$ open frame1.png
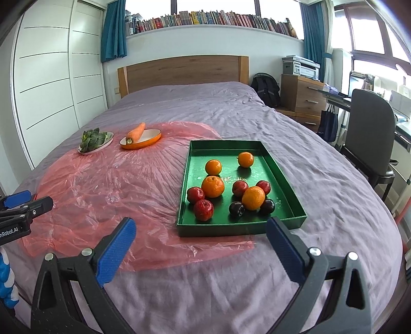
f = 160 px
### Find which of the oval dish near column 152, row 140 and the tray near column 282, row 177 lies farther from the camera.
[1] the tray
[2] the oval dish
[2] the oval dish

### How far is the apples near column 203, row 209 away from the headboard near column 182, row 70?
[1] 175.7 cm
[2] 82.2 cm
[1] 175.7 cm

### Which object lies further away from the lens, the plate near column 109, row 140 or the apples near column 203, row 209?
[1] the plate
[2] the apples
[1] the plate

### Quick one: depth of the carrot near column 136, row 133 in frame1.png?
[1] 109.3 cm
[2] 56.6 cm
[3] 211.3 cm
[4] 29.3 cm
[2] 56.6 cm

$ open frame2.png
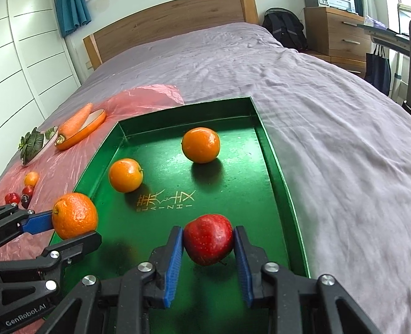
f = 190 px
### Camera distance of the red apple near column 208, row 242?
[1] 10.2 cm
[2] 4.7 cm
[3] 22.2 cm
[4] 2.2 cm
[1] 10.2 cm

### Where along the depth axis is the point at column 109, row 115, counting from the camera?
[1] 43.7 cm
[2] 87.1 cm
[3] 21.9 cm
[1] 43.7 cm

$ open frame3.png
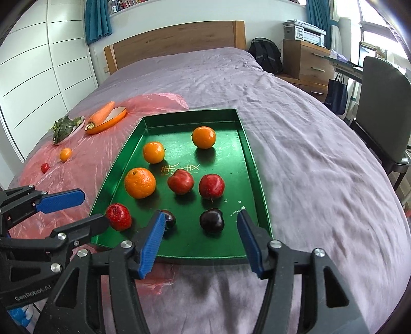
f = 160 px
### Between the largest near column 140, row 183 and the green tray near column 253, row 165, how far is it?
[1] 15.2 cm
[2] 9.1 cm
[1] 15.2 cm

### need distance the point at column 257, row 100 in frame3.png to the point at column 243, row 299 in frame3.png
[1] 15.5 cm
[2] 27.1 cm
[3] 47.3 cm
[3] 47.3 cm

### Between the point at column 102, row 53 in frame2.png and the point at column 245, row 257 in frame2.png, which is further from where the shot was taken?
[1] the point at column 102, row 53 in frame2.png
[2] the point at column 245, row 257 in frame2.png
[1] the point at column 102, row 53 in frame2.png

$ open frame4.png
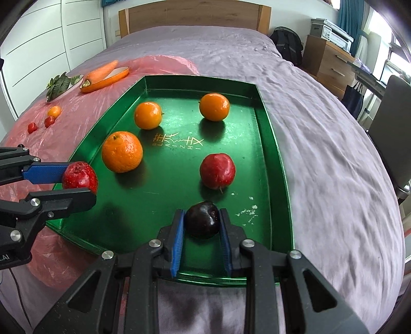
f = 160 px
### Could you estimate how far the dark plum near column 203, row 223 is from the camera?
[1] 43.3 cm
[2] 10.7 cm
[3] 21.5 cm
[2] 10.7 cm

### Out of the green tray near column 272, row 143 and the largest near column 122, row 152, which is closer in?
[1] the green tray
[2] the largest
[2] the largest

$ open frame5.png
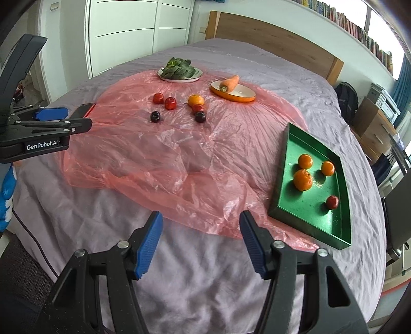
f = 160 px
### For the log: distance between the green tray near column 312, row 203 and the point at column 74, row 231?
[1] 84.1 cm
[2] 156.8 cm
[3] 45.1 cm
[3] 45.1 cm

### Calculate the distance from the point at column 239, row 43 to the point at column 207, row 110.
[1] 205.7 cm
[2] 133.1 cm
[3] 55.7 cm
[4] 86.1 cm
[2] 133.1 cm

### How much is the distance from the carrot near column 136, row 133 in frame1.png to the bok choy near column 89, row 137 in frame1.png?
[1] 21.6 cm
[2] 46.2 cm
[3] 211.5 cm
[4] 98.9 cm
[1] 21.6 cm

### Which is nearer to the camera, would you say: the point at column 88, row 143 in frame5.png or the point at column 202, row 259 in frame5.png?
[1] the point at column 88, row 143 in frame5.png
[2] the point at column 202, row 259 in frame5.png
[2] the point at column 202, row 259 in frame5.png

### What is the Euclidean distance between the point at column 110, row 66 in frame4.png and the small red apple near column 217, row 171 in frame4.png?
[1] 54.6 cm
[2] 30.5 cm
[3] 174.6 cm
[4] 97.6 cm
[1] 54.6 cm

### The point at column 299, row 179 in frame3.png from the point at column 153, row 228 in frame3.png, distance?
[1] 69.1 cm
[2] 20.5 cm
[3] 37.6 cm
[2] 20.5 cm

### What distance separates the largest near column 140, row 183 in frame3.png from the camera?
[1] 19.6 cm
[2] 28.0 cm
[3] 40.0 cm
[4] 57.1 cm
[1] 19.6 cm

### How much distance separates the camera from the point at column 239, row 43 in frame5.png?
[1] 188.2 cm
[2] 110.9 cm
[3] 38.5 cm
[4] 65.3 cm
[2] 110.9 cm

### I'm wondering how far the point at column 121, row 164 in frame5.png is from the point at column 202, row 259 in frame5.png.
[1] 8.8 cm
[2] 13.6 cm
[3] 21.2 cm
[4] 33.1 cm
[3] 21.2 cm

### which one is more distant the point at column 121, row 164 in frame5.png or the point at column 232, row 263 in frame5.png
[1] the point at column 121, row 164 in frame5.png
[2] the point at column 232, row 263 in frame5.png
[1] the point at column 121, row 164 in frame5.png

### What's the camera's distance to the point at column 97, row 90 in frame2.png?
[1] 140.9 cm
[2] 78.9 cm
[2] 78.9 cm

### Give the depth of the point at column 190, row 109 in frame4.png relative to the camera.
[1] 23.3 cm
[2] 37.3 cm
[1] 23.3 cm

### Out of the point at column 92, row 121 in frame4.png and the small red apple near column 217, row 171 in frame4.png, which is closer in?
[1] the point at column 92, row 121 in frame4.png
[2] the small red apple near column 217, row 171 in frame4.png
[2] the small red apple near column 217, row 171 in frame4.png

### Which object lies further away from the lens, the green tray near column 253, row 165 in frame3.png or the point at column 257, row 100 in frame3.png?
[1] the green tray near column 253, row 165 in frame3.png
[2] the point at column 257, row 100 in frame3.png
[2] the point at column 257, row 100 in frame3.png

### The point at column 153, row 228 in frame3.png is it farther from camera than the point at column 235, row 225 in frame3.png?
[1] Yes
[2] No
[2] No

